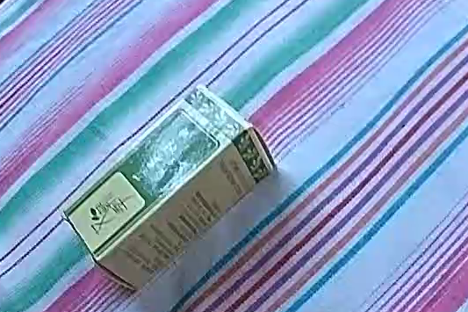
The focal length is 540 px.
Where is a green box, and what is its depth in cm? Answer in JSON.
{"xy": [170, 193], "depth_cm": 17.9}
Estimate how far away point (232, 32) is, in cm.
24.0
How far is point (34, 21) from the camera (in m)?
0.31
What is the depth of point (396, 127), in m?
0.19
